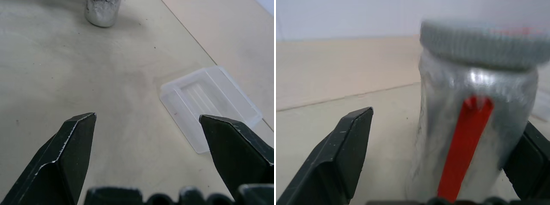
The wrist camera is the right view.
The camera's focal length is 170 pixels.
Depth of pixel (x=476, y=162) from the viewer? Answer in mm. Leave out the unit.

68

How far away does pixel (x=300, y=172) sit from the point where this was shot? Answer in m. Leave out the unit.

0.055

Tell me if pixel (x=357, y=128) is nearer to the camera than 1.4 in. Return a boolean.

False

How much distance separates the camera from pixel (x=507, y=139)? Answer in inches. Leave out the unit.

2.6

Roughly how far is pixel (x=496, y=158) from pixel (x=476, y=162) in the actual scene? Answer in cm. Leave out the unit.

0.9

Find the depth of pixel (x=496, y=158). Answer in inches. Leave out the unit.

2.7

